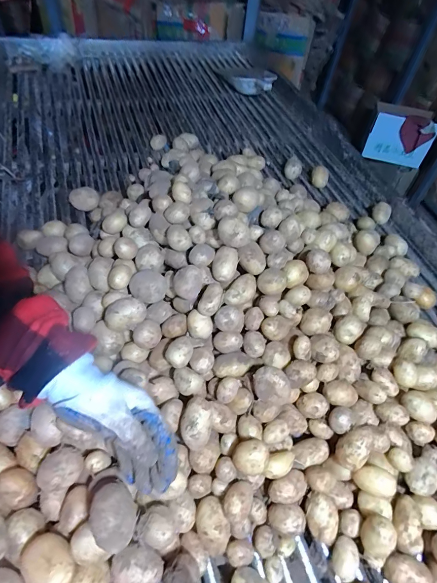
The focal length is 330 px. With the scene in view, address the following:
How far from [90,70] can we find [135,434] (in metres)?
1.372

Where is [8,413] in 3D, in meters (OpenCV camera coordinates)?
(-0.289, 0.169, 0.454)

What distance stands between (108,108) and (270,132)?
542 millimetres

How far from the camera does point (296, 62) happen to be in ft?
4.729

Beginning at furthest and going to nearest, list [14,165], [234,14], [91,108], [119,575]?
[234,14], [91,108], [14,165], [119,575]

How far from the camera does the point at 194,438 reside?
429 millimetres

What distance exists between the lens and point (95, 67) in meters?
1.240

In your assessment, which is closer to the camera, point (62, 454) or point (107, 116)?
point (62, 454)

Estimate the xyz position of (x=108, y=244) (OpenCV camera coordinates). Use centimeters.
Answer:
(-19.7, -8.4, 58.8)

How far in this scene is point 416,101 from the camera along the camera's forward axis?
2.059m

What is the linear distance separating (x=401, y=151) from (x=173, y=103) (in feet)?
5.144

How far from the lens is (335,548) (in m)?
0.432

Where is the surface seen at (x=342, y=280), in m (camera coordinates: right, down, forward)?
(0.233, -0.021, 0.620)

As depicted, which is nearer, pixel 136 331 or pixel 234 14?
pixel 136 331

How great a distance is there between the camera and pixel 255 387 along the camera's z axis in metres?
0.479

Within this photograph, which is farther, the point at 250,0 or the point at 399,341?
the point at 250,0

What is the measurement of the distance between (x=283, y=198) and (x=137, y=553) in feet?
2.307

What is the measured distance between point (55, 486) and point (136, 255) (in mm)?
345

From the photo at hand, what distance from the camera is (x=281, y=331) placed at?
20.76 inches

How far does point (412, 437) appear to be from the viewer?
1.595 ft

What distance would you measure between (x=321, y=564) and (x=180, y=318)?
38.7 centimetres

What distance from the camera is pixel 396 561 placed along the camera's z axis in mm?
424

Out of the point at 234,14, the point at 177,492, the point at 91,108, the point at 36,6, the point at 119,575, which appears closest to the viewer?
the point at 119,575
